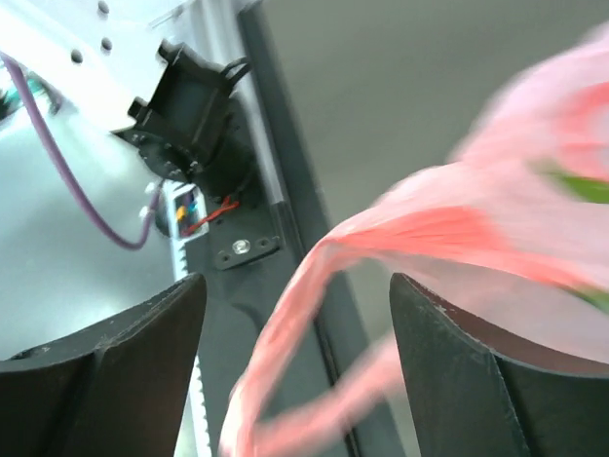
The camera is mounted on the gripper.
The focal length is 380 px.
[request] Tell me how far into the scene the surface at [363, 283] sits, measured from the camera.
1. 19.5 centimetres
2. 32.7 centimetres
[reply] 2.
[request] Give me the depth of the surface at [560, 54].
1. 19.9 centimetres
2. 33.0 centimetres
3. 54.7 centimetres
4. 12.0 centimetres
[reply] 2.
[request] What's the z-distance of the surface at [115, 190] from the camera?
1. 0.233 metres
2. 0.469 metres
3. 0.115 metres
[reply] 2.
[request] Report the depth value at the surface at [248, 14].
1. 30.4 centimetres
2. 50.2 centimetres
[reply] 2.
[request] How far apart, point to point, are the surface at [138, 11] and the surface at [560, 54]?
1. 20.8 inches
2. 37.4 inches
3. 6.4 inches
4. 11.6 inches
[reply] 1.
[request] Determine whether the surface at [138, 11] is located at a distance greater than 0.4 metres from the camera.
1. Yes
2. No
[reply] 1.
